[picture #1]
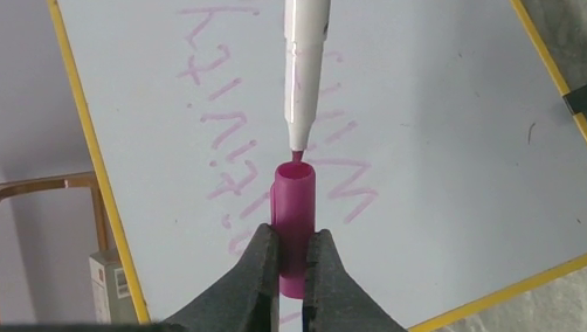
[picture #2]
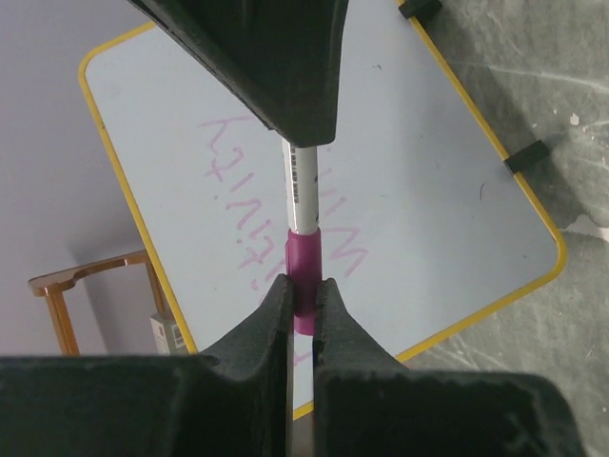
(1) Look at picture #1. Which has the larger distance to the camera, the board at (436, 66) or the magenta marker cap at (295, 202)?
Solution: The board.
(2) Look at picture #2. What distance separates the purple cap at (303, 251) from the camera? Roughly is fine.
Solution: Around 13 centimetres.
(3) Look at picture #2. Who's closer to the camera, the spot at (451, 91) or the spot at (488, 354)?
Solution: The spot at (451, 91).
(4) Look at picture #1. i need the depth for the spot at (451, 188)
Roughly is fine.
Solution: Around 28 centimetres.
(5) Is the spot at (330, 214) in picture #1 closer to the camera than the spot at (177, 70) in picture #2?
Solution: Yes.
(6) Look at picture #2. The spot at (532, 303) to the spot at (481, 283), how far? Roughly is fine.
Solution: Around 9 centimetres.
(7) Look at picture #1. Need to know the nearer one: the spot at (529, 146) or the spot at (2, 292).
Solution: The spot at (529, 146).
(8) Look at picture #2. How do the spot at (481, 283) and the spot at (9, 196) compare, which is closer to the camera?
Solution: The spot at (481, 283).
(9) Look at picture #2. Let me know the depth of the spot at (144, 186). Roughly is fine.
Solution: Around 33 centimetres.
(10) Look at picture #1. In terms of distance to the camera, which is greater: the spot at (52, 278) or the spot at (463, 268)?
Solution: The spot at (52, 278).
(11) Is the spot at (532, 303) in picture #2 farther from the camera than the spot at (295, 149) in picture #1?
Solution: Yes.
